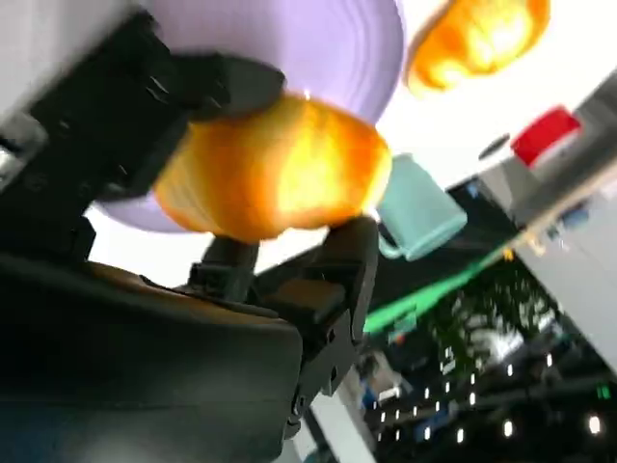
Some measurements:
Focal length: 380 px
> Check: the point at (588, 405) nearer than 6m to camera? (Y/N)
Y
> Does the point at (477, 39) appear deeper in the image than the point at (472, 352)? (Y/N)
N
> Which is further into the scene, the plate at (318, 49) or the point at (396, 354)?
the point at (396, 354)
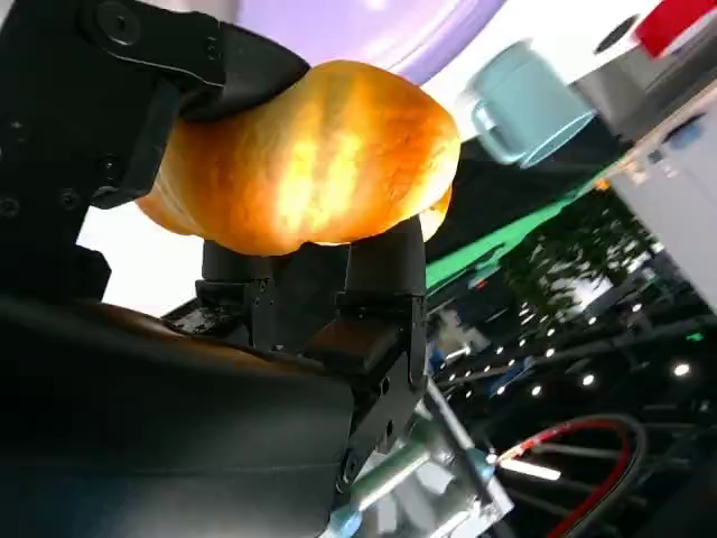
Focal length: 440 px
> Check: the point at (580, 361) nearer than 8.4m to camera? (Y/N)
Y
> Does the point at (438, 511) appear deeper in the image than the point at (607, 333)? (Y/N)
N
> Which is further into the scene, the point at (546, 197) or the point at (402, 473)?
the point at (402, 473)
